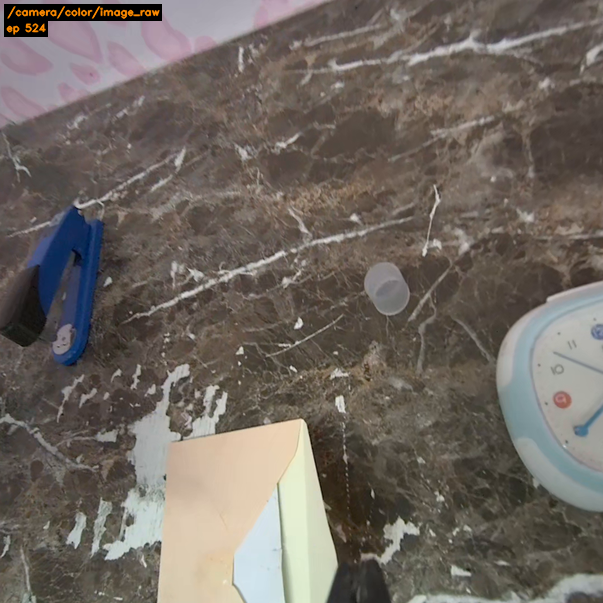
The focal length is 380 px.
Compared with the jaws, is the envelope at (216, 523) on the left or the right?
Left
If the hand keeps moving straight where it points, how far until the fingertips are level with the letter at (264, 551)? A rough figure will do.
About 92 millimeters
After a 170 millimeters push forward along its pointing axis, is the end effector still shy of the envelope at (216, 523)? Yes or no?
No
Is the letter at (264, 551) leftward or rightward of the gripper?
Left
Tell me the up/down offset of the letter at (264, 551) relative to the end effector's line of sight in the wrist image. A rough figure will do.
Down by 130 millimeters
